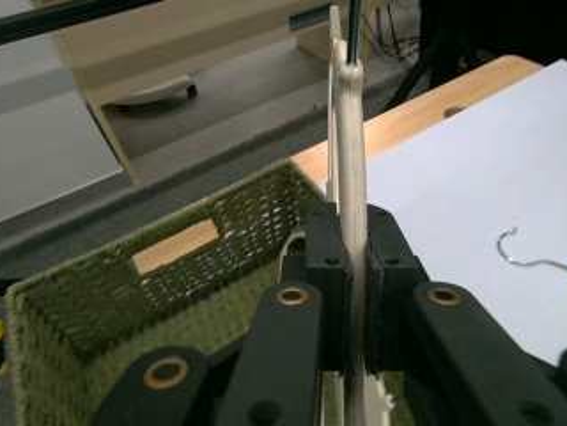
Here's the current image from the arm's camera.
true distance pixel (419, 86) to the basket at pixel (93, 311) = 183.6 centimetres
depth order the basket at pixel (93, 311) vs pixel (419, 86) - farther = pixel (419, 86)
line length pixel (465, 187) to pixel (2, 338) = 128.2 centimetres
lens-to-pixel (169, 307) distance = 40.6 centimetres
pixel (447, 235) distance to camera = 43.8 centimetres
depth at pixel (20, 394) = 24.9 centimetres
